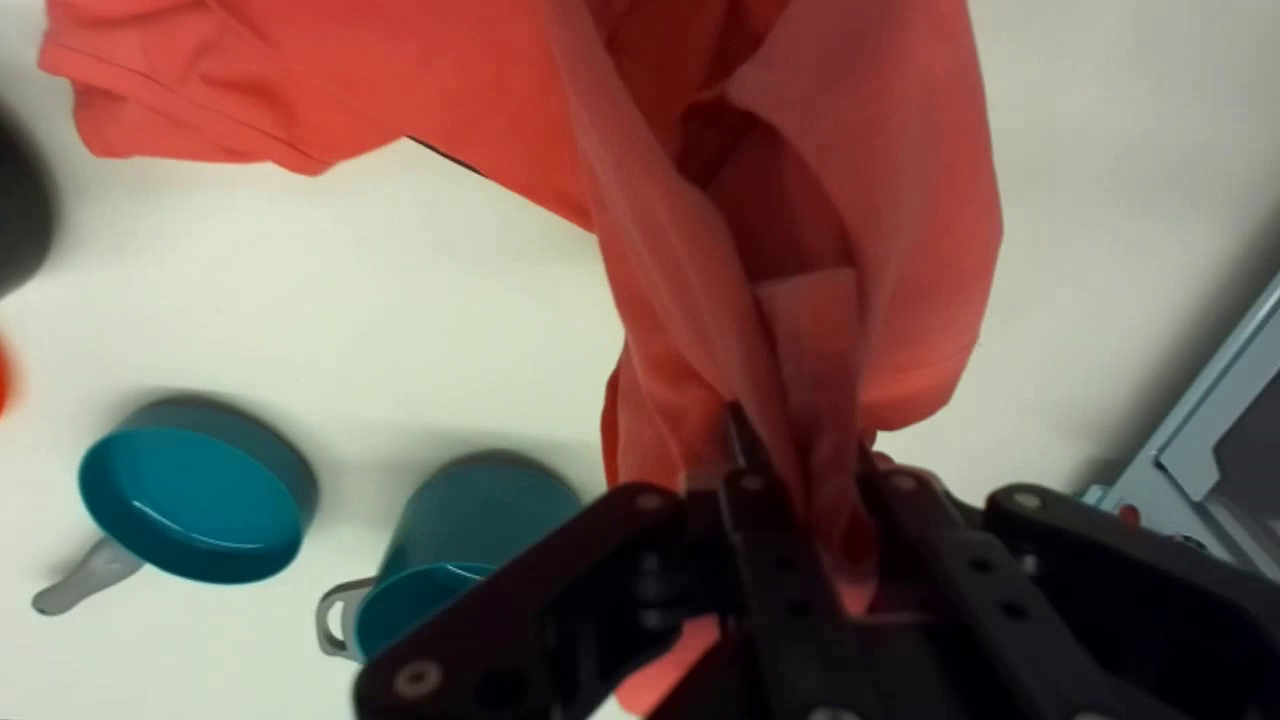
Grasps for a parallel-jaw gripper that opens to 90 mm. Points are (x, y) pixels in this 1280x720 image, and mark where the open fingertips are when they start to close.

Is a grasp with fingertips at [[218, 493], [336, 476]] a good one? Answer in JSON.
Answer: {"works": true}

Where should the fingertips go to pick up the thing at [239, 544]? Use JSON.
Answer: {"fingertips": [[214, 473], [276, 582]]}

